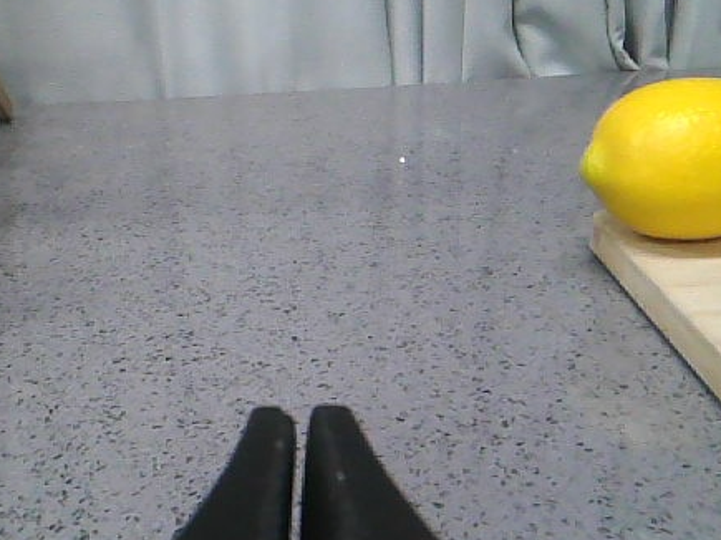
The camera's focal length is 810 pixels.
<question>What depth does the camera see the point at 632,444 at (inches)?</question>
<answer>It's roughly 10.3 inches from the lens.</answer>
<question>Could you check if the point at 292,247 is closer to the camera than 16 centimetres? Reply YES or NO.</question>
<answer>NO</answer>
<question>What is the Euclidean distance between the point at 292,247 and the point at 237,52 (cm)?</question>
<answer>Just about 33.9 centimetres.</answer>
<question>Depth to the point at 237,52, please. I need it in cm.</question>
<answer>68.2 centimetres or so.</answer>
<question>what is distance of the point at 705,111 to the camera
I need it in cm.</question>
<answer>31.5 centimetres or so.</answer>
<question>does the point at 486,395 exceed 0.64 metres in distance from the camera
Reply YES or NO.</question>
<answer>NO</answer>
